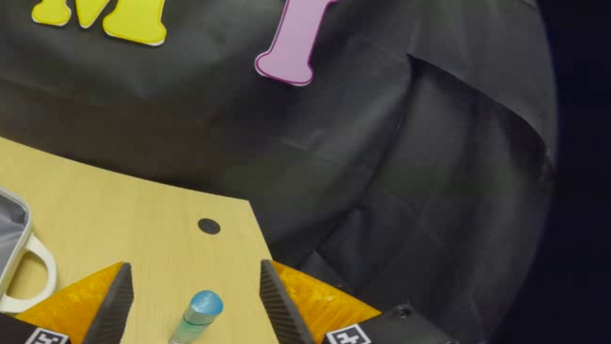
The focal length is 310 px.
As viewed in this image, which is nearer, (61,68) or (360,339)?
(360,339)

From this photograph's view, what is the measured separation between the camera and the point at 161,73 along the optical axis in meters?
0.606

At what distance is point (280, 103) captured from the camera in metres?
0.758

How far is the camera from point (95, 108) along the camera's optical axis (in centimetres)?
58.2

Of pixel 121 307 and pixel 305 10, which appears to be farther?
pixel 305 10

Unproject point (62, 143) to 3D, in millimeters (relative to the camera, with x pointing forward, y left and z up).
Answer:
(589, 587, 78)

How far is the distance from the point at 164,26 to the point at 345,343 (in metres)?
0.699

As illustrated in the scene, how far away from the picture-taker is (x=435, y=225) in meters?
0.899

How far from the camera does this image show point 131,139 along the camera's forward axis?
661 mm

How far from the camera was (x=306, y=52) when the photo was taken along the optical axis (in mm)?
707

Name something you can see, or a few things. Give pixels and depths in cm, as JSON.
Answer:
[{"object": "standing bottle", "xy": [195, 319], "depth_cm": 31.0}, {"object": "table", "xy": [119, 223], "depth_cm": 53.8}]

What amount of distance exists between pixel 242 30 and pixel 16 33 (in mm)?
536

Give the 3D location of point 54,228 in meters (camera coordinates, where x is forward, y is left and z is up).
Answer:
(0.422, 0.443, -0.130)

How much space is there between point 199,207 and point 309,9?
611 millimetres

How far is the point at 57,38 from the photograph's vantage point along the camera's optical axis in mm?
461

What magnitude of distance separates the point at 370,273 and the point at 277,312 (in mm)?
990

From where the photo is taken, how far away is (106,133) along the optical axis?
0.627m
